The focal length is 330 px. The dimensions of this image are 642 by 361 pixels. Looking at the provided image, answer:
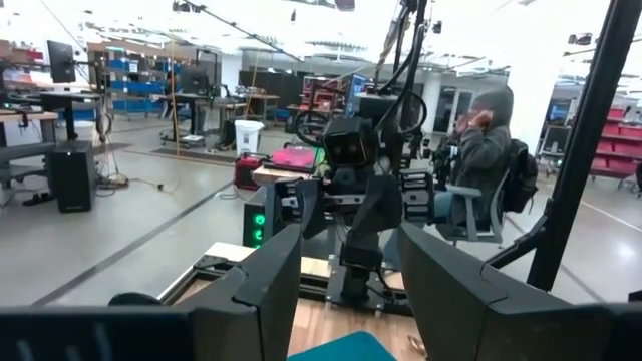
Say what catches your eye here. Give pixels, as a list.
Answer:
- seated person (487, 150)

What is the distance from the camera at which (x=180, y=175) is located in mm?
4410

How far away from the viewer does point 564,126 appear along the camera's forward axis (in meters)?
5.038

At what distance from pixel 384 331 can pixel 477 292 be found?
2.132 ft

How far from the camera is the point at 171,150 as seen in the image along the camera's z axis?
5.433 metres

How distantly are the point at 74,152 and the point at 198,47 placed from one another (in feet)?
9.393

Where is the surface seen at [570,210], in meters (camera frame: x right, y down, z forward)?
(0.455, 0.050, 0.592)

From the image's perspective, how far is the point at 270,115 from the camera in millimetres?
5525

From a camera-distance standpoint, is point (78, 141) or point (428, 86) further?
point (428, 86)

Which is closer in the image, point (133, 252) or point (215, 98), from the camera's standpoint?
point (133, 252)

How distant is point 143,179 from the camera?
4101 mm

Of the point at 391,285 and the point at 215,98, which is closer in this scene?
the point at 391,285

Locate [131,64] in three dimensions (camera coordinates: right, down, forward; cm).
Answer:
(-314.2, -194.7, 529.6)

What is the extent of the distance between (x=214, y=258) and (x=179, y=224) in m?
2.452

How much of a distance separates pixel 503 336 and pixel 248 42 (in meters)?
5.664

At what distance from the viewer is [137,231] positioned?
2811mm

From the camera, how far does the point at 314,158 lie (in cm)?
203.7

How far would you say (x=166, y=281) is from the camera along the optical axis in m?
2.172
